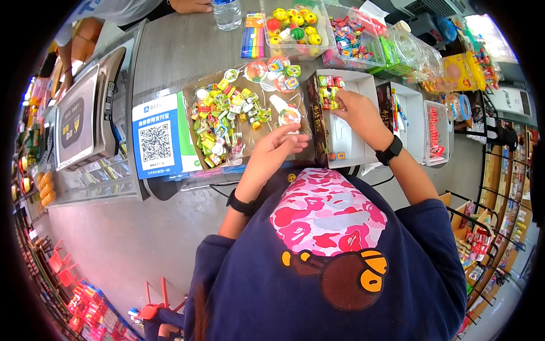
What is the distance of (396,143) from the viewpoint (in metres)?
0.270

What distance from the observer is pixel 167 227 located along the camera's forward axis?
1233 millimetres

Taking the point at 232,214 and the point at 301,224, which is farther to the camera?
the point at 232,214

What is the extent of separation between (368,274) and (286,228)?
11.1 cm

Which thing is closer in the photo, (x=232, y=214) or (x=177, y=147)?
(x=232, y=214)

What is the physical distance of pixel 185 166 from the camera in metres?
0.380

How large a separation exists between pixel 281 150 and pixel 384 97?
0.329 m

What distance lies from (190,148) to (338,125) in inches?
14.36

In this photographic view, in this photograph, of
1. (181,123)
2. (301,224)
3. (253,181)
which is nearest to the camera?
(301,224)

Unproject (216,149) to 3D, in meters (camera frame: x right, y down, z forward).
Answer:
(-0.132, -0.072, 0.350)

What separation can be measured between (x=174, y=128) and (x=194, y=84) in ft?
0.391

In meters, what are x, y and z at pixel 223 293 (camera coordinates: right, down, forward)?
(-0.066, 0.134, 0.172)

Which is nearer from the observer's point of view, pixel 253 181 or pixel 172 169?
pixel 253 181

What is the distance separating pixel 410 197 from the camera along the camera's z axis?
288 mm

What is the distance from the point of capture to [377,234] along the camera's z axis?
176 millimetres

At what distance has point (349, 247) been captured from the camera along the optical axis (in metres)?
0.173

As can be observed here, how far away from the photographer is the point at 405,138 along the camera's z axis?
1.443 ft

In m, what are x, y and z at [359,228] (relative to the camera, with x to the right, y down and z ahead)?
(0.097, 0.055, 0.190)

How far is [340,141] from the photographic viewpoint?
41.2cm

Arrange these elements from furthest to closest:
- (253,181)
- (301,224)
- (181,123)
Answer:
(181,123) > (253,181) > (301,224)

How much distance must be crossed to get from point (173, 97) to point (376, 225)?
47.7cm

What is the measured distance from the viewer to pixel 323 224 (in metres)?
0.208

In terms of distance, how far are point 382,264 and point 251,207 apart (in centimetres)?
23.2
